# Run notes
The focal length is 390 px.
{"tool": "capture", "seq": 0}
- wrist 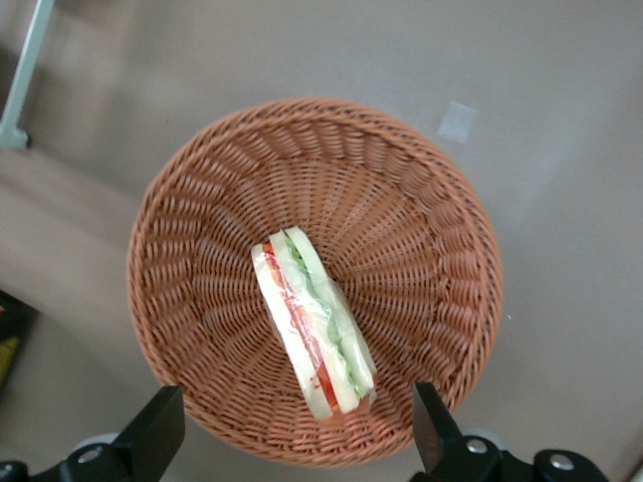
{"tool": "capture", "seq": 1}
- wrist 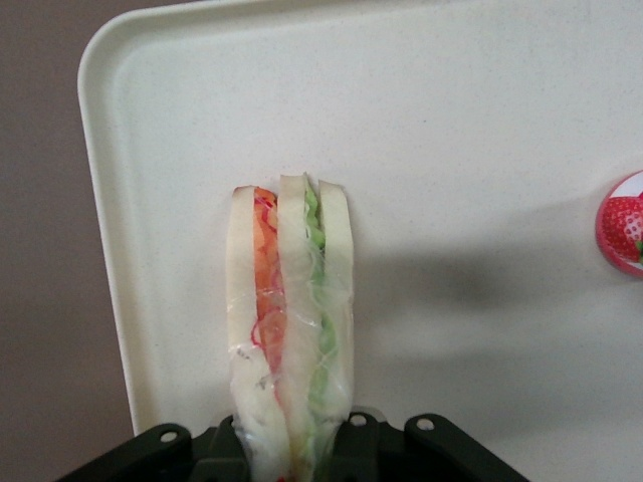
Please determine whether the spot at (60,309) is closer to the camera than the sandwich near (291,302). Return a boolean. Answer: False
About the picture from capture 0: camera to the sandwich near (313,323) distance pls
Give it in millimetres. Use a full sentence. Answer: The camera's distance to the sandwich near (313,323) comes out to 269 mm.
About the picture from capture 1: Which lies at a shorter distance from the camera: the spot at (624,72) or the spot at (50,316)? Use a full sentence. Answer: Of the spot at (50,316) and the spot at (624,72), the one nearer the lens is the spot at (624,72).
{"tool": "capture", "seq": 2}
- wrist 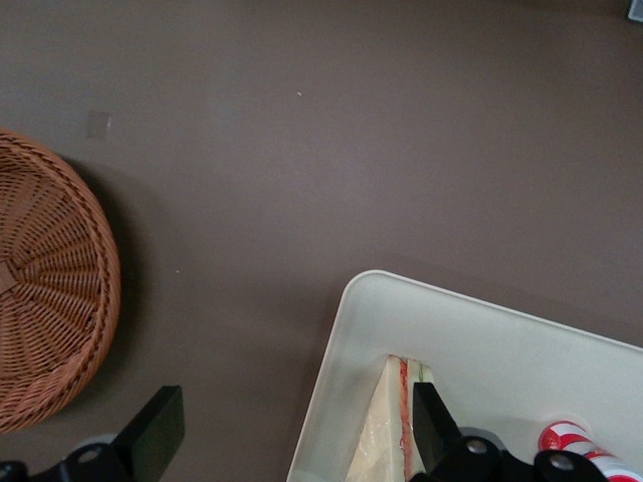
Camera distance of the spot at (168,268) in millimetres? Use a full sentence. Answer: Seen from the camera, the spot at (168,268) lies at a depth of 408 mm.
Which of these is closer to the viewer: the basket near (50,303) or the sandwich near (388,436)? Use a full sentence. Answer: Of the two, the basket near (50,303) and the sandwich near (388,436), the one nearest the camera is the sandwich.
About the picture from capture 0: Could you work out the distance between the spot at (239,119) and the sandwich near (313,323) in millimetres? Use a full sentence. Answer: The direct distance between the spot at (239,119) and the sandwich near (313,323) works out to 158 mm.
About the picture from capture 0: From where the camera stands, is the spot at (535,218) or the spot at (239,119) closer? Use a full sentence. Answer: Between the spot at (535,218) and the spot at (239,119), the one closer to the camera is the spot at (239,119).
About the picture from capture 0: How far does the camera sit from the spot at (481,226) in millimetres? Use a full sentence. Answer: The estimated depth of the spot at (481,226) from the camera is 282 mm.
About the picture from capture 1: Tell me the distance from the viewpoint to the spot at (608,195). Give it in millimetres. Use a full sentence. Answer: The camera sees the spot at (608,195) at a depth of 177 mm.
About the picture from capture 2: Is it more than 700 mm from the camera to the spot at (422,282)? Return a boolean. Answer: False
